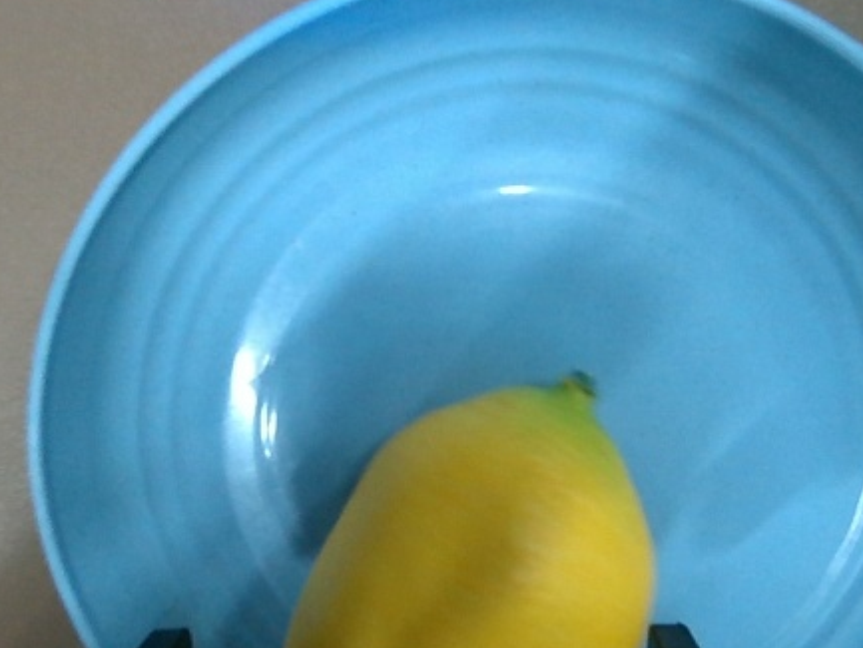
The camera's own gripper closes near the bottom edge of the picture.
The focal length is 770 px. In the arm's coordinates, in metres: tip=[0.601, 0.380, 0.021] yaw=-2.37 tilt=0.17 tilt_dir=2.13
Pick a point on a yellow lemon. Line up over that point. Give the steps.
Yellow lemon: at (469, 615)
Spot straight below the gripper: (422, 636)
Gap right in the image ~ 0.011 m
Gap up in the image ~ 0.024 m
Image right, in the arm's axes = (cos(yaw), sin(yaw)) = (cos(-2.37), sin(-2.37)) = (-0.717, -0.697)
Image up, in the arm's axes = (-sin(yaw), cos(yaw)) = (0.697, -0.717)
Move = gap right * image right + gap up * image up = 0.011 * (-0.717, -0.697) + 0.024 * (0.697, -0.717) = (0.009, -0.025) m
Target = tip + move = (0.601, 0.380) + (0.009, -0.025) = (0.610, 0.355) m
Length of the move = sqrt(0.009**2 + (-0.025)**2) = 0.027 m
Lined up already (within 0.02 m)? 0.027 >= 0.02, so no
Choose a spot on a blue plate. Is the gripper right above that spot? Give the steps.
Blue plate: at (768, 333)
Spot straight below the gripper: (422, 636)
Gap right in the image ~ 0.074 m
Gap up in the image ~ 0.060 m
Image right, in the arm's axes = (cos(yaw), sin(yaw)) = (cos(-2.37), sin(-2.37)) = (-0.717, -0.697)
Image up, in the arm's axes = (-sin(yaw), cos(yaw)) = (0.697, -0.717)
Move = gap right * image right + gap up * image up = 0.074 * (-0.717, -0.697) + 0.060 * (0.697, -0.717) = (-0.011, -0.095) m
Target = tip + move = (0.601, 0.380) + (-0.011, -0.095) = (0.590, 0.285) m
Length of the move = sqrt((-0.011)**2 + (-0.095)**2) = 0.096 m
Lined up (within 0.02 m)? 0.096 >= 0.02, so no
